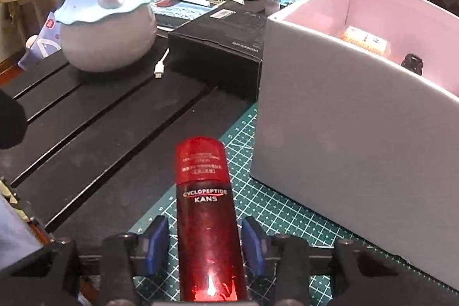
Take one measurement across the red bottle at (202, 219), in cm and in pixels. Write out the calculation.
Physical span ≈ 2.8 cm
Edge pixels: (177, 221), (236, 217)
Span in the image = √((236 - 177)² + (221 - 217)²) = 59 px
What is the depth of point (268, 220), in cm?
17.5
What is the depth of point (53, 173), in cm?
20.4
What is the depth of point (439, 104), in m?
0.09
